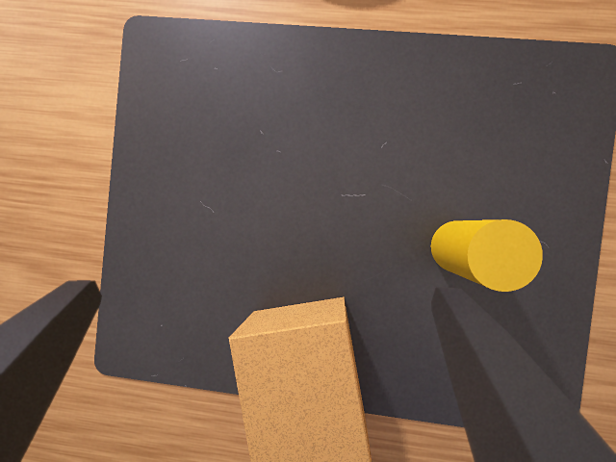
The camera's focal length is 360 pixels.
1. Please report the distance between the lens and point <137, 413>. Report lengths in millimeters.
253 millimeters
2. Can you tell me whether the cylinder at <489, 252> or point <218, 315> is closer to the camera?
the cylinder at <489, 252>
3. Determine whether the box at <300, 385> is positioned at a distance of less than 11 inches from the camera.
yes
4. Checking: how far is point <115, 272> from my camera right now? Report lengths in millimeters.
250 millimeters
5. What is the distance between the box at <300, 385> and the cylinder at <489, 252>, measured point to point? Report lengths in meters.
0.113 meters
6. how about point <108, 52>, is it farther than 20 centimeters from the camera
yes
